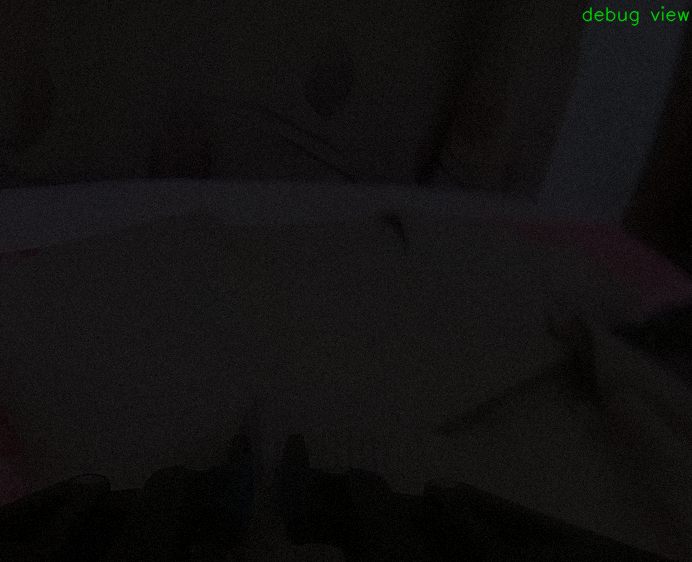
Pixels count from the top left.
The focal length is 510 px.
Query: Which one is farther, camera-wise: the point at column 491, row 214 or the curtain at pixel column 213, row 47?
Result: The point at column 491, row 214.
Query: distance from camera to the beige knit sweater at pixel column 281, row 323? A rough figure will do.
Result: 23cm.
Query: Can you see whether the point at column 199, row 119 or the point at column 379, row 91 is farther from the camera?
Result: The point at column 379, row 91.
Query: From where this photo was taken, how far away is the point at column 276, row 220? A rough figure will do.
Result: 36cm.
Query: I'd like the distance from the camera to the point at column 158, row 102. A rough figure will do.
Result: 35cm.
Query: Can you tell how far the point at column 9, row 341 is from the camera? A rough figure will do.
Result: 17cm.
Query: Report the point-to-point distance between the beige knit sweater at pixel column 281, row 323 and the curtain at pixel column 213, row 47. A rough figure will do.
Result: 25cm.
